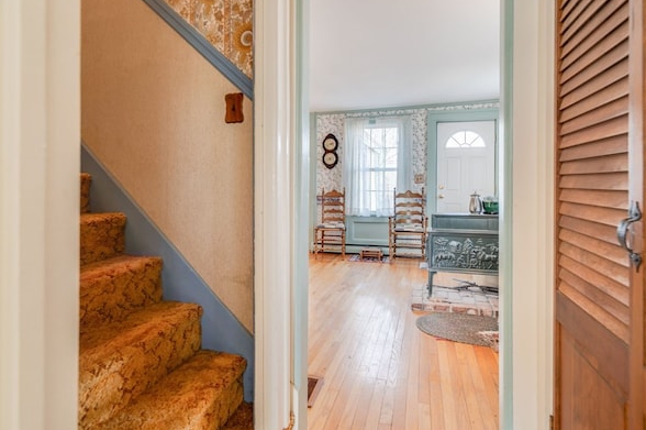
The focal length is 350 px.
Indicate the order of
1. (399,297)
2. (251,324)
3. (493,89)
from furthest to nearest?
1. (493,89)
2. (399,297)
3. (251,324)

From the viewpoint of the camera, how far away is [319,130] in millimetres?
6455

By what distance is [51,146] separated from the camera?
0.37 meters

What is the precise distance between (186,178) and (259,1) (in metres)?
0.66

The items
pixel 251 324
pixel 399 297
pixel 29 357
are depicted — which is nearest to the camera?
pixel 29 357

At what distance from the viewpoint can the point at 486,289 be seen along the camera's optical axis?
387 centimetres

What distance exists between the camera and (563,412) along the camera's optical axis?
39.8 inches

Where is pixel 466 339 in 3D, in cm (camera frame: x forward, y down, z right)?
(249, 89, 103)

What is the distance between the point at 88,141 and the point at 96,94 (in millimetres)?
199

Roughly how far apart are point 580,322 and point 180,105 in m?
1.43

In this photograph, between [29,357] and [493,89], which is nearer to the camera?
[29,357]

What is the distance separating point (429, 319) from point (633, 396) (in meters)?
2.32

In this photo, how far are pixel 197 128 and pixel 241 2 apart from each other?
46cm

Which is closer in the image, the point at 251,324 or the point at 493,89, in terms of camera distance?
the point at 251,324

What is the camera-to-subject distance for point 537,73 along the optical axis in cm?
108

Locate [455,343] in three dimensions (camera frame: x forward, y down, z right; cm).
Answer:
(244, 90, 93)

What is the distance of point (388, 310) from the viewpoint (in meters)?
3.16

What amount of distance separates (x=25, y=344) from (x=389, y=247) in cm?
577

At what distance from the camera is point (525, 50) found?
1099 millimetres

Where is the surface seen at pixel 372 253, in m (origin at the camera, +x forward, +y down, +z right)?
(5.92, 0.66, 0.85)

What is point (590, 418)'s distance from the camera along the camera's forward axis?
2.83 ft

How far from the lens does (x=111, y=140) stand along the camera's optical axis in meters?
1.42

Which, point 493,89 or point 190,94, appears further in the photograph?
point 493,89
